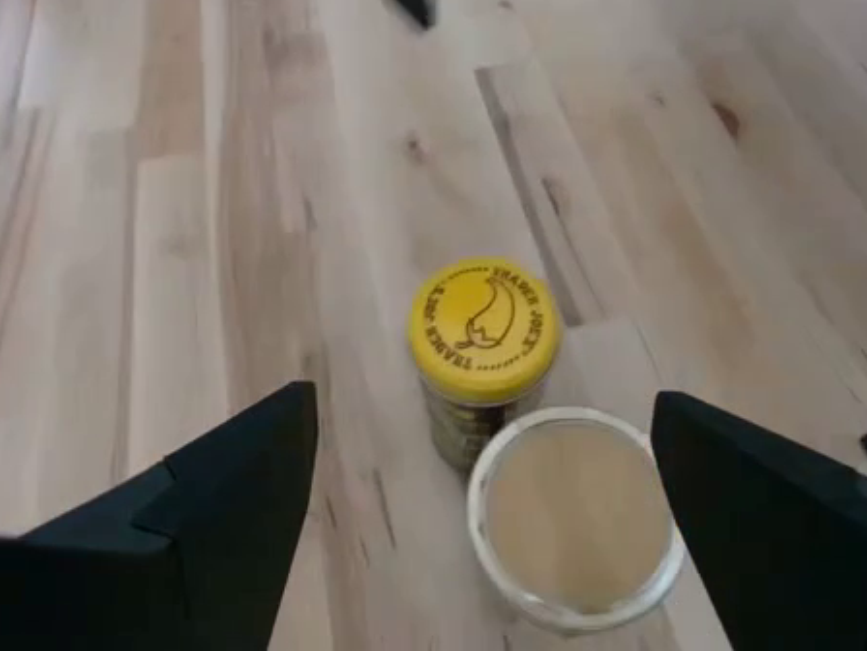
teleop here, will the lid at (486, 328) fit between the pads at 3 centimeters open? No
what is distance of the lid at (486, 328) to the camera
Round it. 19 centimeters
